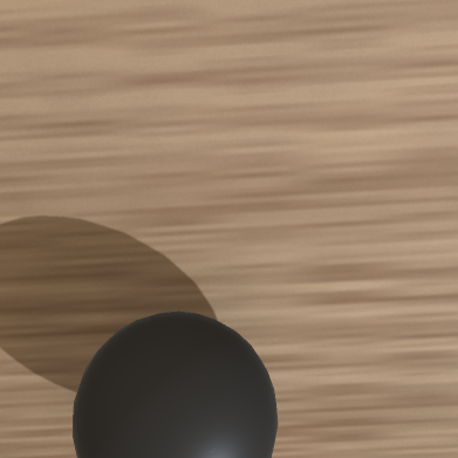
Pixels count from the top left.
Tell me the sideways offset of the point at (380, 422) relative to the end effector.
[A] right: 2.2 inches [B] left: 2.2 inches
A
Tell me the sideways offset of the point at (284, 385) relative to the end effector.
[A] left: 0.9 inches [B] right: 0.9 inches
B
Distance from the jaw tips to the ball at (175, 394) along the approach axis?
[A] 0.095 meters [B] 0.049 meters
B
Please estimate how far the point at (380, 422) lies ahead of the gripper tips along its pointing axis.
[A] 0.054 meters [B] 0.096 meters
B
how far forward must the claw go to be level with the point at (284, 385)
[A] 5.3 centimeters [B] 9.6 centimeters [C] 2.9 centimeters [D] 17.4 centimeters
B
